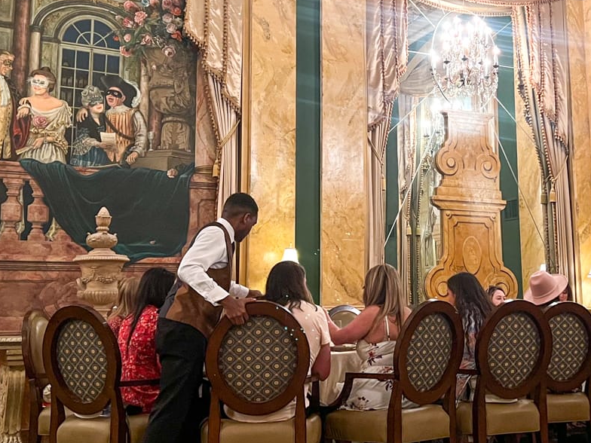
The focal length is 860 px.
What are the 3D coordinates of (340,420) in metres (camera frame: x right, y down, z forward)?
(0.23, 1.00, 4.41)

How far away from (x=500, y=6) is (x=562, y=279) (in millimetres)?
3364

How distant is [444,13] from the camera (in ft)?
29.8

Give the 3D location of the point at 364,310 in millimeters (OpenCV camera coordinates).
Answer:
(376, 477, 4690)

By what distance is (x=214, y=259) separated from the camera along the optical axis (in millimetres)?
4001

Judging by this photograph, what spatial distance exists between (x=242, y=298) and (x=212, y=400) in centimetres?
47

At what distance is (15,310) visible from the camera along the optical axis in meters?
6.95

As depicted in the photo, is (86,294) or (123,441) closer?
(123,441)

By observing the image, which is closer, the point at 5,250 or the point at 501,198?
the point at 5,250

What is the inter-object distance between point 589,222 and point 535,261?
28.6 inches

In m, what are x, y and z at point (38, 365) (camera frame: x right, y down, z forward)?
(-1.44, 0.81, 5.11)

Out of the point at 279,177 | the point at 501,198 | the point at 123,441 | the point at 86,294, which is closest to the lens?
the point at 123,441

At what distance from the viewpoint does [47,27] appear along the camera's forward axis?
731 centimetres

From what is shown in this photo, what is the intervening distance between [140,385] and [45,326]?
0.87m

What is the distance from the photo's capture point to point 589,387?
4903 mm

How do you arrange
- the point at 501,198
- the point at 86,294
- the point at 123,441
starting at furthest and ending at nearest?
the point at 501,198, the point at 86,294, the point at 123,441

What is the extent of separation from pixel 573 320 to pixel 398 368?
1244mm

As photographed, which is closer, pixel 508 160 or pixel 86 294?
pixel 86 294

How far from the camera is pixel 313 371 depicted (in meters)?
4.32

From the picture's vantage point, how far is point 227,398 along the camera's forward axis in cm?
394

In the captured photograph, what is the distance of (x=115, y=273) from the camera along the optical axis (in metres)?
6.86

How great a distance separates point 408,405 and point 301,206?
3658 mm

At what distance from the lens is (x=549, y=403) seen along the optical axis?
482 centimetres
